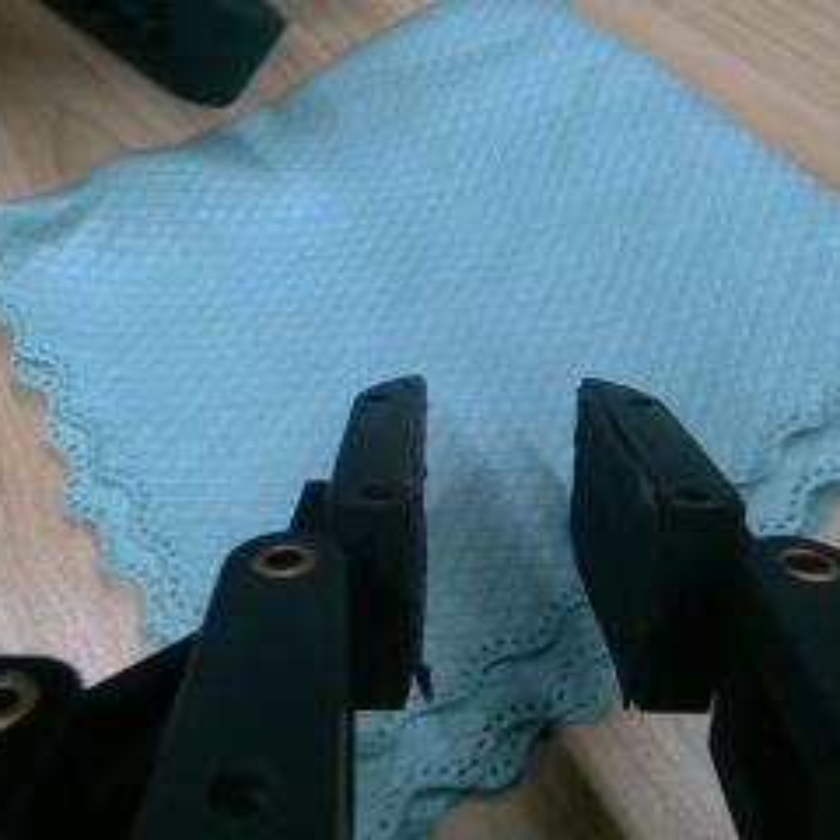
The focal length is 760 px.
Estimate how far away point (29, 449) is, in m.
0.12
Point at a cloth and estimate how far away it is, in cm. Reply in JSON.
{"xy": [470, 299], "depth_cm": 13.5}
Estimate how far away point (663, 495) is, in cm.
6.8
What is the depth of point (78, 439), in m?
0.12
